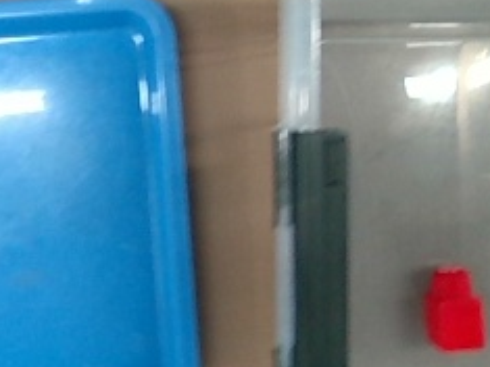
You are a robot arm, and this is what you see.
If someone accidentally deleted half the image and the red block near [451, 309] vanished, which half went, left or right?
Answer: right
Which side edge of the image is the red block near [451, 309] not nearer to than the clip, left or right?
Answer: left
